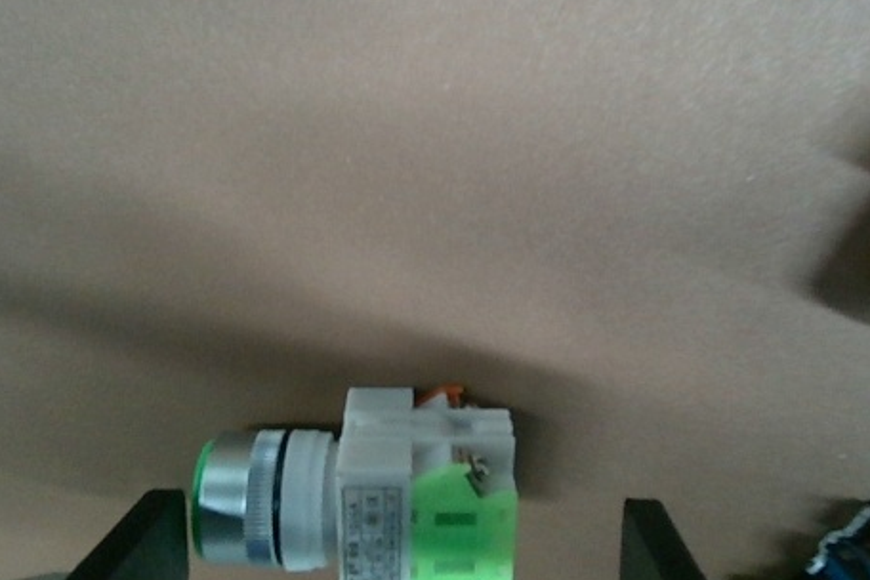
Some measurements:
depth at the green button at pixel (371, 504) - 5 inches.
